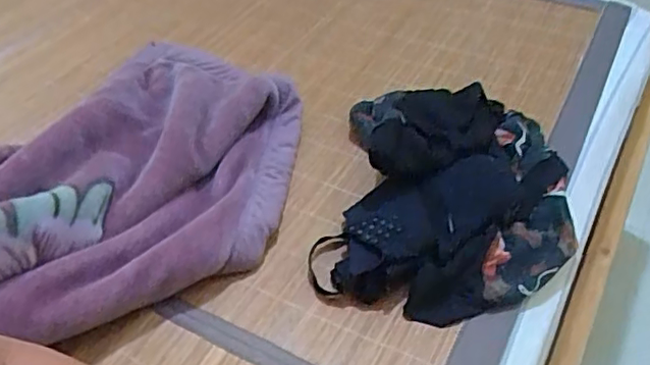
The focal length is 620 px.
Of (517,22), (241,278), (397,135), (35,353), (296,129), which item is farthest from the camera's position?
(517,22)

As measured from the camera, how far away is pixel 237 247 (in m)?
0.658

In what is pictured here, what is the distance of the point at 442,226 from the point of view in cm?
66.9

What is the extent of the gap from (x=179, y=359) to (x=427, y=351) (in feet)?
0.787

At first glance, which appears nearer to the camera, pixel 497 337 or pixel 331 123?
pixel 497 337

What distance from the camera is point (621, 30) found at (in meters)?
1.034

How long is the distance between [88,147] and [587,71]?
0.723 meters

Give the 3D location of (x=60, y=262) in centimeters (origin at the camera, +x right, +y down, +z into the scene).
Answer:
(-25.6, 7.8, 60.5)

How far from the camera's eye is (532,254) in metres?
0.674

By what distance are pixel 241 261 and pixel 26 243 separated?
212mm

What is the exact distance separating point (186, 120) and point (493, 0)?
64.0 centimetres

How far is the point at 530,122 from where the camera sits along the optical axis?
0.816 metres

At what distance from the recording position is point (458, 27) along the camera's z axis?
1.048 meters

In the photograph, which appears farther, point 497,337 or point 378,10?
point 378,10

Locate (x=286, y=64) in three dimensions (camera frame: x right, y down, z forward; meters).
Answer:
(-0.062, -0.190, 1.009)

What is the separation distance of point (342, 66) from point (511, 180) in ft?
1.244

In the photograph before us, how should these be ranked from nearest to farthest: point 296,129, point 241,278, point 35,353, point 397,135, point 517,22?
point 35,353, point 241,278, point 397,135, point 296,129, point 517,22

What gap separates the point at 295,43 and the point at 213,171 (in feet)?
1.212

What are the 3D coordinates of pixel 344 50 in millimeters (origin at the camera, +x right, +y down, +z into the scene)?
(33, -220, 1038)

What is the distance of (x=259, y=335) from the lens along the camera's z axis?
61.9 cm

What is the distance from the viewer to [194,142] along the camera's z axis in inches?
30.80

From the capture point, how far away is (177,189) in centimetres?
72.5

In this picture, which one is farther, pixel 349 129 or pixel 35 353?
pixel 349 129
